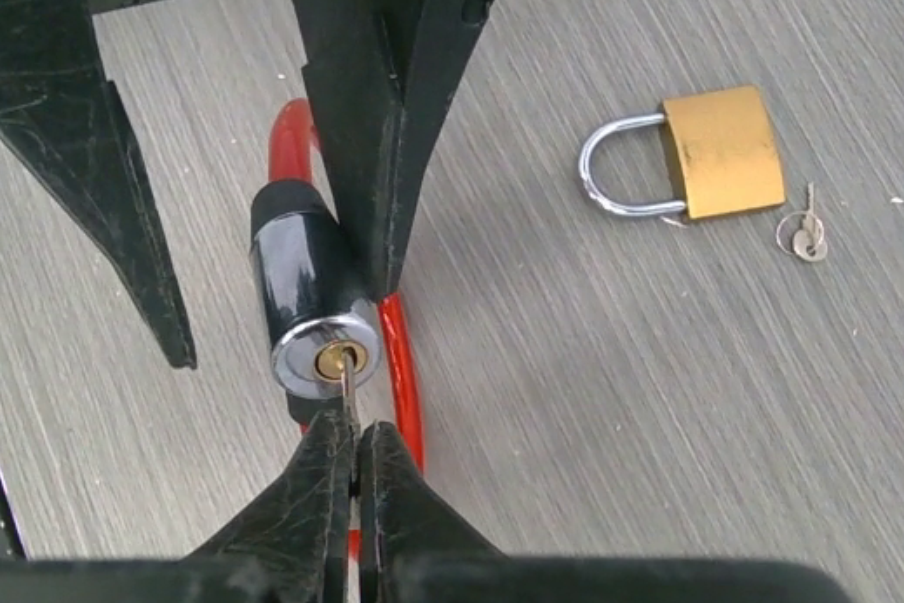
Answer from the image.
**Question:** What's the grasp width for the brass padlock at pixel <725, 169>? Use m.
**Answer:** Probably around 0.063 meters.

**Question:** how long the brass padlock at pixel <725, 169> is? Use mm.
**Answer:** Approximately 99 millimeters.

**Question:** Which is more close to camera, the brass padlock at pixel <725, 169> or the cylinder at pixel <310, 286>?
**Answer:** The cylinder.

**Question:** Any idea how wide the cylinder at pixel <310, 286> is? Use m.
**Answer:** Best guess: 0.023 meters.

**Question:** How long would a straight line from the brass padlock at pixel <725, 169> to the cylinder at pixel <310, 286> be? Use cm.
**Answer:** My estimate is 30.6 centimeters.

